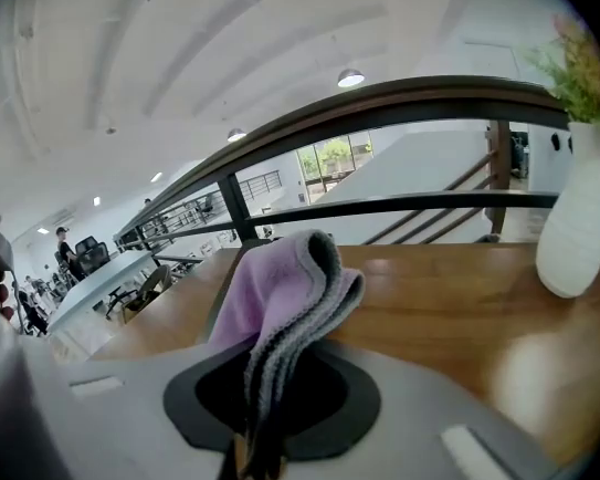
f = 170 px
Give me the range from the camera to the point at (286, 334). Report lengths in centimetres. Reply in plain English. The z-distance from the camera to the point at (286, 334) is 7.1 cm.
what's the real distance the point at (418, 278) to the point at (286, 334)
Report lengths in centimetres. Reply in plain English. In the real scene, the point at (418, 278) and the point at (286, 334) are separated by 26.7 cm, point to point.
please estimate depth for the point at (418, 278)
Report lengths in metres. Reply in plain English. The range from the camera to the point at (418, 278) is 0.247 m.
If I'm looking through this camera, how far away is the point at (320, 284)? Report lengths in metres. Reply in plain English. From the viewpoint of this photo, the point at (320, 284) is 0.075 m away.
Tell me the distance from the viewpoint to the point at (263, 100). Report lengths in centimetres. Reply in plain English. The camera is separated from the point at (263, 100) by 511.6 cm.
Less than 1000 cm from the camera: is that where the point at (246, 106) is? Yes
